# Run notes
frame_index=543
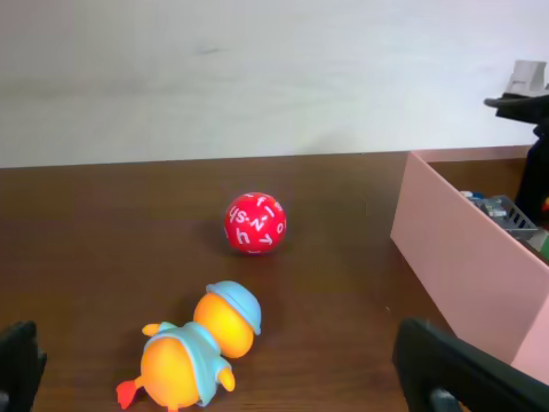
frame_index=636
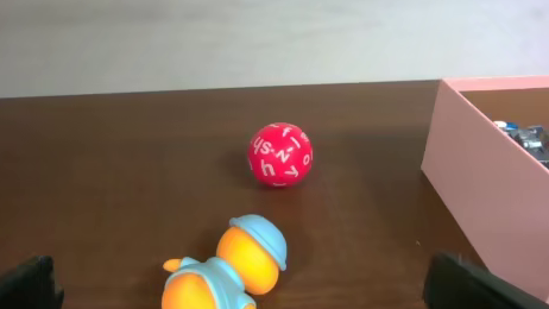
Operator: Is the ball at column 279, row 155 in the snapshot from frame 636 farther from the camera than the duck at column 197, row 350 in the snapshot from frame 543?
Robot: yes
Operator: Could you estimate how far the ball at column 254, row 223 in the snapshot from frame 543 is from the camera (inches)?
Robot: 14.5 in
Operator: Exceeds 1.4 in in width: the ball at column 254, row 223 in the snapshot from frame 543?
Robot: yes
